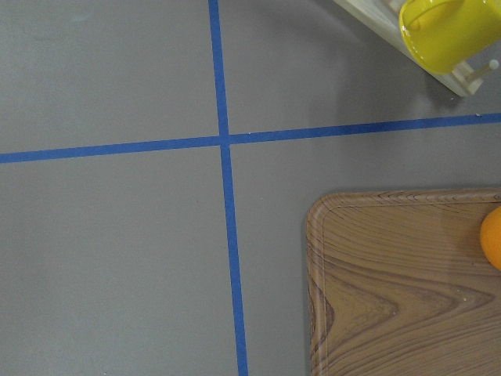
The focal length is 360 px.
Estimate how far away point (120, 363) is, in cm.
37.6
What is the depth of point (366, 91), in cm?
38.2
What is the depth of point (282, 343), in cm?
37.4
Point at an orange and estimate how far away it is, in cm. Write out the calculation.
Location: (491, 225)
Opposite edges: (490, 212), (490, 262)
Size in pixels = 262 - 212 = 50 px
True size: about 4.8 cm
Distance = focal length * true size / size in pixels = 360 * 4.8 / 50 = 34.6 cm
